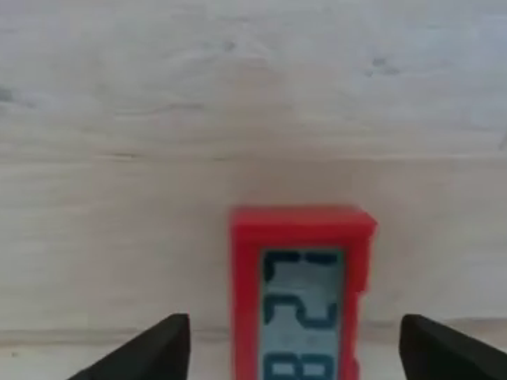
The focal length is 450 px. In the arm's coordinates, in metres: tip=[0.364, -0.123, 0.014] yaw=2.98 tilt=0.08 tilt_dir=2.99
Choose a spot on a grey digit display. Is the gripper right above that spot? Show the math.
Grey digit display: pixel (302, 271)
Where the gripper would land: (291, 320)
Error right in the picture ≈ 0.003 m
Error up in the picture ≈ 0.013 m
Picture right, in the arm's axes = (cos(yaw), sin(yaw)) = (cos(2.98), sin(2.98)) = (-0.987, 0.161)
Picture up, in the arm's axes = (-sin(yaw), cos(yaw)) = (-0.161, -0.987)
Move = error right · picture right + error up · picture up = 0.003 · (-0.987, 0.161) + 0.013 · (-0.161, -0.987) = (-0.005, -0.012) m
Goal = tip + move = (0.364, -0.123) + (-0.005, -0.012) = (0.359, -0.135) m
Distance to move = √((-0.005)² + (-0.012)²) = 0.013 m
Lined up (within 0.02 m)? 0.013 < 0.02, so yes
